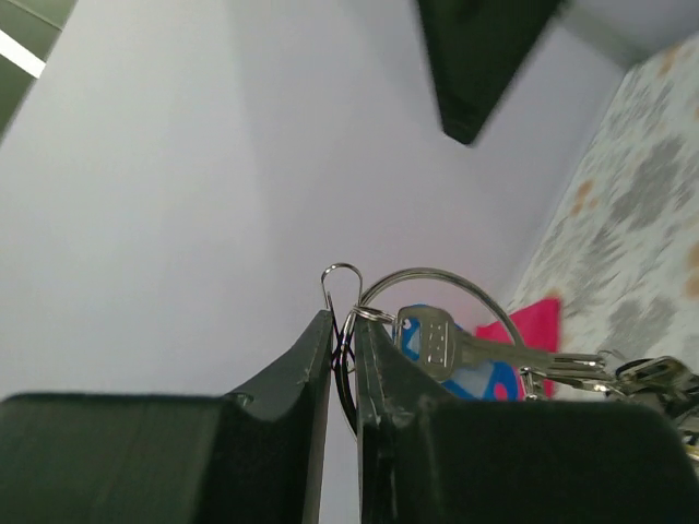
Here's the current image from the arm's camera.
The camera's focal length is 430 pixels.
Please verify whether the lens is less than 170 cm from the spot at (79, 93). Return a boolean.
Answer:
true
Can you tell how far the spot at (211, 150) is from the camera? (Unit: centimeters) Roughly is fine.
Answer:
74 cm
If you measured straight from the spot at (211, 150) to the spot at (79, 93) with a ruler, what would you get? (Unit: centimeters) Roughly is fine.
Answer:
24 cm
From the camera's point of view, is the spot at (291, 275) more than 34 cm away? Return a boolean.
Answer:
true
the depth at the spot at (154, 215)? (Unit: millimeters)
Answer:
736 mm
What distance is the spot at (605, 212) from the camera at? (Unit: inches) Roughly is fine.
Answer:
26 in
